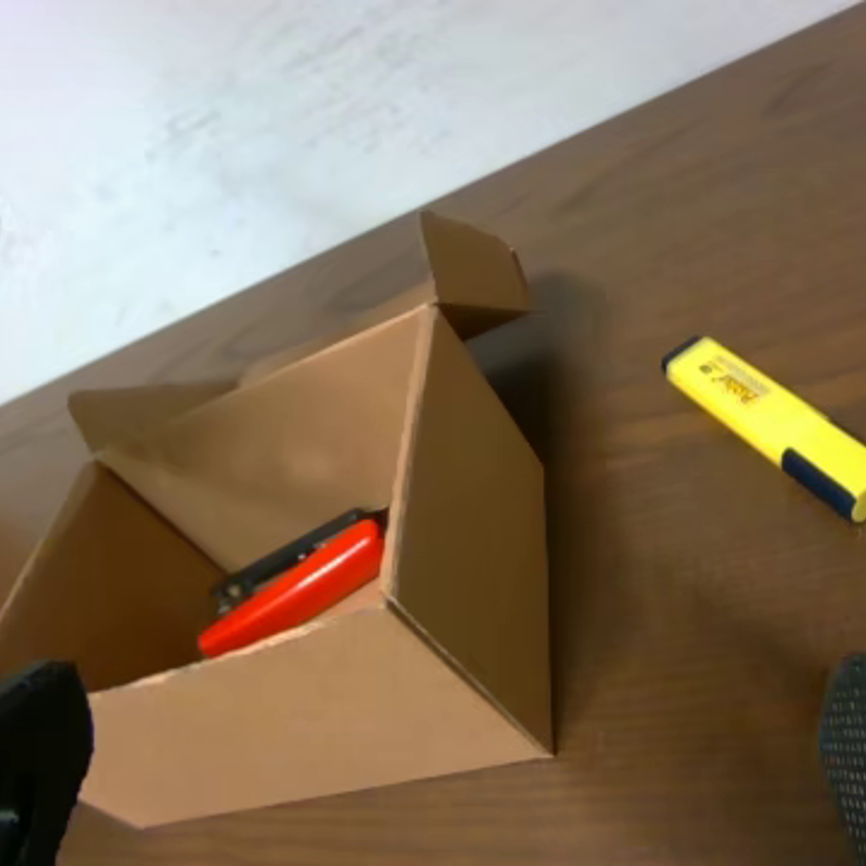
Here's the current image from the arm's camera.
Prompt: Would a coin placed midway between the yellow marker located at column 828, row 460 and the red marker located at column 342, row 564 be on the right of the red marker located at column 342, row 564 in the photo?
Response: Yes.

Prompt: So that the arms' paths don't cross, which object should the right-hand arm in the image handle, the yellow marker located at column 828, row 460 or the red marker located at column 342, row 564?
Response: The yellow marker.

